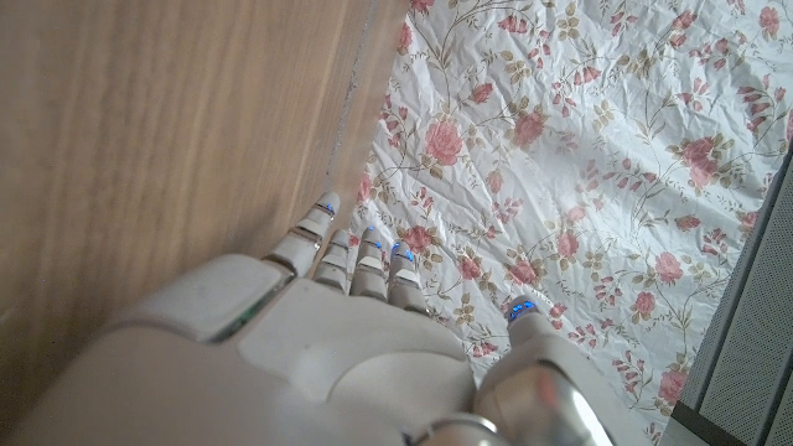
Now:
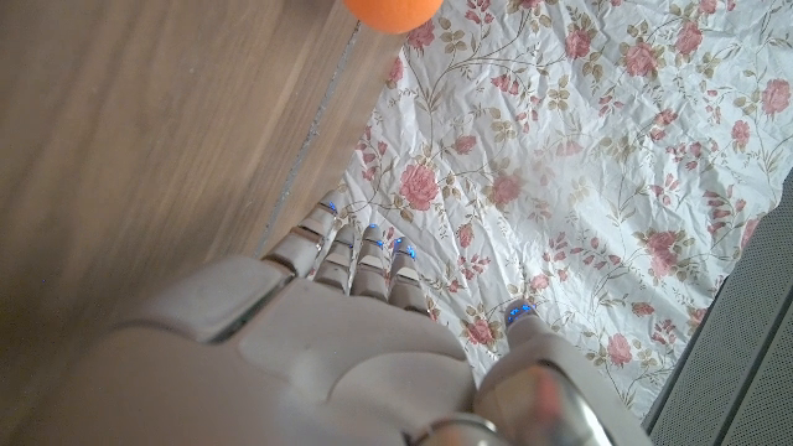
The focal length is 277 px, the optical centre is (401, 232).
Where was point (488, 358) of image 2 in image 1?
[535, 297]
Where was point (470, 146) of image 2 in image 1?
[486, 94]
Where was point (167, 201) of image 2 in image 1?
[278, 113]
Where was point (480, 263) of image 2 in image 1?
[513, 205]
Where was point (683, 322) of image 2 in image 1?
[734, 229]
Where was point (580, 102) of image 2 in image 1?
[591, 26]
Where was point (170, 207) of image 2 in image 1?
[279, 120]
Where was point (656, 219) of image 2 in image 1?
[688, 128]
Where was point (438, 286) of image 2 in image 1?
[476, 235]
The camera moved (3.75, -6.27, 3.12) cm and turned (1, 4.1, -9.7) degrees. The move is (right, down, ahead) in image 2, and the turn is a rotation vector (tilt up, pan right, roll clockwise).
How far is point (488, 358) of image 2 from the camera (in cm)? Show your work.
In image 1: (535, 297)
Lens distortion: small, but non-square pixels can throw off triangulation
Depth by eye ≈ 58.6 cm
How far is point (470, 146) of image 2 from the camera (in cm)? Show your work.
In image 1: (486, 94)
Lens distortion: small, but non-square pixels can throw off triangulation
Depth by eye ≈ 54.3 cm
